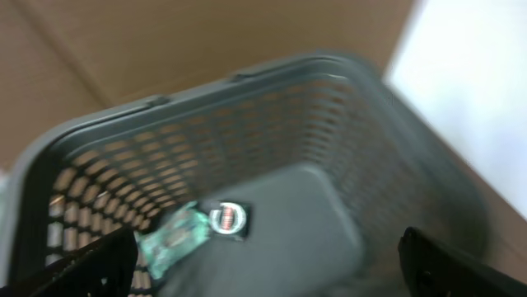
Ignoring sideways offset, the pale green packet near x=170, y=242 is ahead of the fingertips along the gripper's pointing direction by 25.9 cm.
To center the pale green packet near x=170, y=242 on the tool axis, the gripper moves 15.8 cm to the left and 26.5 cm down.
